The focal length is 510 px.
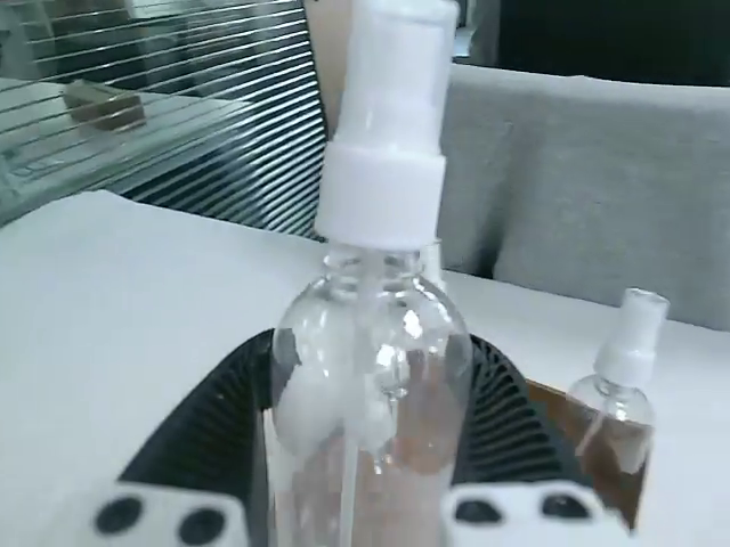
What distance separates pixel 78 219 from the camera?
2.266 ft

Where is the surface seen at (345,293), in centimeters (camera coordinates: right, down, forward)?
(-0.6, 0.4, 10.7)

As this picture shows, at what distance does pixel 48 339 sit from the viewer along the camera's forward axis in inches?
18.86

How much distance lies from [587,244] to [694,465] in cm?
20.3

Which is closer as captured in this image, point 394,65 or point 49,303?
point 394,65

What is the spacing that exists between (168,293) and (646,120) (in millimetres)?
473

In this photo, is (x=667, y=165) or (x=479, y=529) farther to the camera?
(x=667, y=165)

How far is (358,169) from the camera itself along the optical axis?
0.097 m

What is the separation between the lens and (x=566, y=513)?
0.241ft

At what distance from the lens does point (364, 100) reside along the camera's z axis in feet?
0.319

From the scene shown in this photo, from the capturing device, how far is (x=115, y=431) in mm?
386

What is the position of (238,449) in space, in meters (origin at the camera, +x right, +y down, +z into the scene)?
(-0.024, 0.031, 0.090)

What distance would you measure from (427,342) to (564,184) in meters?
0.381

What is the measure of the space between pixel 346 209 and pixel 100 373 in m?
0.422

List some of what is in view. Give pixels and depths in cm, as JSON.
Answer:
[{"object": "grey sofa", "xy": [593, 194], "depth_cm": 44.0}]

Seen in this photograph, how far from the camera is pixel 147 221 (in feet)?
2.213

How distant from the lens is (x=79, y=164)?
2.668 feet
